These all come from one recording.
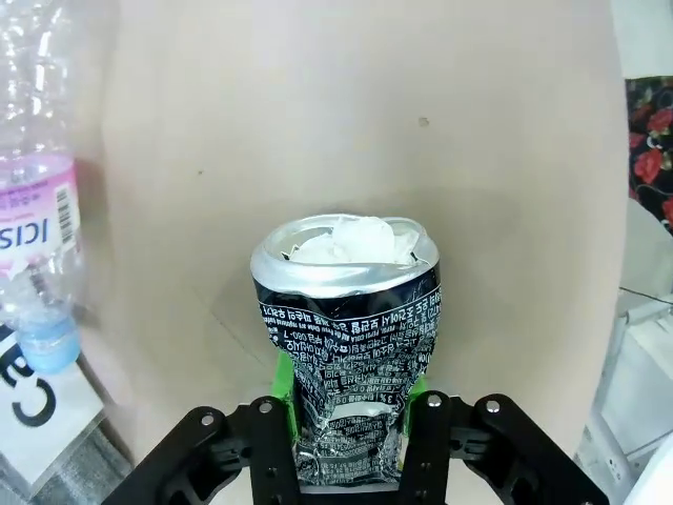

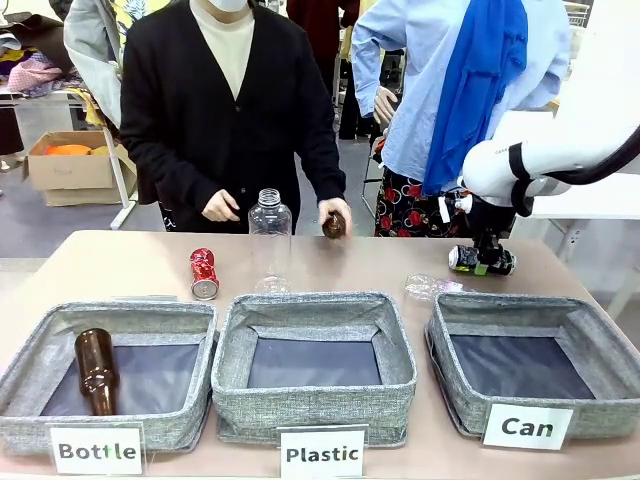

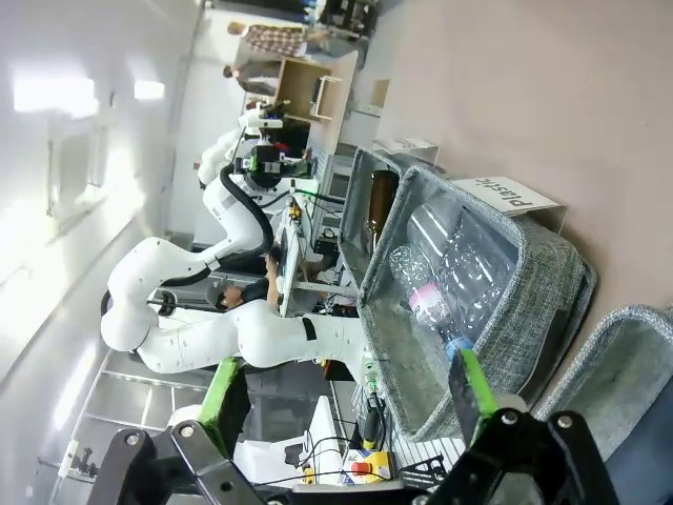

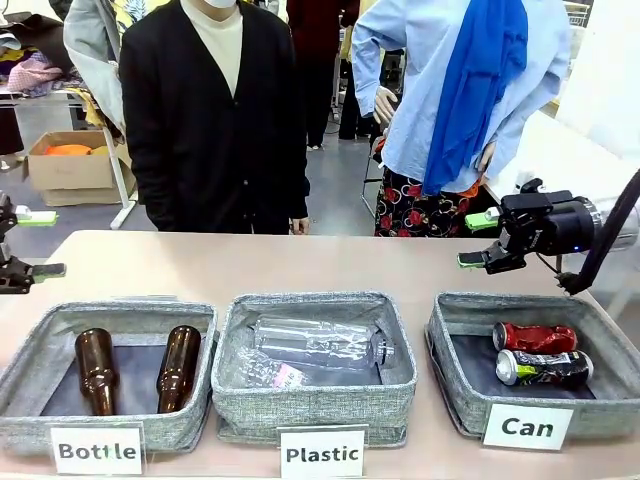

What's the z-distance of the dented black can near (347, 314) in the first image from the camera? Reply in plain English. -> The depth at the dented black can near (347, 314) in the first image is 98 mm.
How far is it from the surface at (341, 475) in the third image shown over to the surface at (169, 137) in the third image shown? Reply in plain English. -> From the surface at (341, 475) in the third image shown to the surface at (169, 137) in the third image shown it is 4838 mm.
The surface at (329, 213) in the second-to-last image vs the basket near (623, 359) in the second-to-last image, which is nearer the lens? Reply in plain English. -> Measured from the camera, the closer of the surface at (329, 213) in the second-to-last image and the basket near (623, 359) in the second-to-last image is the basket near (623, 359) in the second-to-last image.
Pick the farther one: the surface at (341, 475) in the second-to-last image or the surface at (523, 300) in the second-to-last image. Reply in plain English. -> Between the surface at (341, 475) in the second-to-last image and the surface at (523, 300) in the second-to-last image, the one lying at greater depth is the surface at (341, 475) in the second-to-last image.
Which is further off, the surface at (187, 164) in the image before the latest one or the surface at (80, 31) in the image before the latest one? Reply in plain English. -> Of the surface at (187, 164) in the image before the latest one and the surface at (80, 31) in the image before the latest one, the more remote from the camera is the surface at (187, 164) in the image before the latest one.
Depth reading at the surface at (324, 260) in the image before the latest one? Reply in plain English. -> The surface at (324, 260) in the image before the latest one has a depth from the camera of 2727 mm.
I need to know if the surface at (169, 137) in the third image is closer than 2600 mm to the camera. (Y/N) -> N
